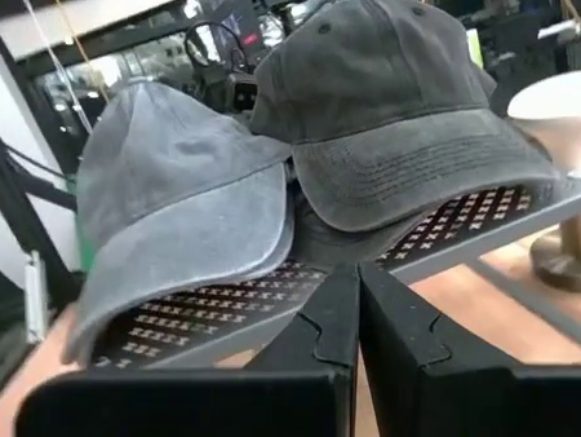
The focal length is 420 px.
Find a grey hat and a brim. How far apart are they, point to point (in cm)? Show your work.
Grey hat: pixel (375, 88), depth ≈ 26.4 cm
Brim: pixel (378, 173), depth ≈ 24.5 cm
Difference across the image ≈ 5.6 cm
Depth difference = 26.4 - 24.5 = 1.9 cm
Straight-line distance = sqrt(difference across the image^2 + depth difference^2) = sqrt(5.6^2 + 1.9^2) = 5.9 cm
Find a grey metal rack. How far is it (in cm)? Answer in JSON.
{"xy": [205, 322], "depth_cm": 23.3}
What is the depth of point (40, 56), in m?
3.530
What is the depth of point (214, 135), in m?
0.292
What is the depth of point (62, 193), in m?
0.687
